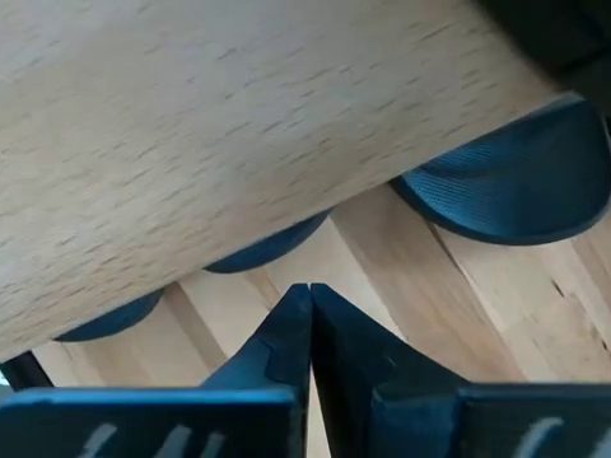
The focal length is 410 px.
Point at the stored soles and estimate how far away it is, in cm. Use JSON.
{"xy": [508, 180], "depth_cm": 19.1}
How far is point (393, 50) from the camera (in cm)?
7.1
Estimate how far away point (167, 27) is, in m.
0.07
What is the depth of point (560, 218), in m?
0.19
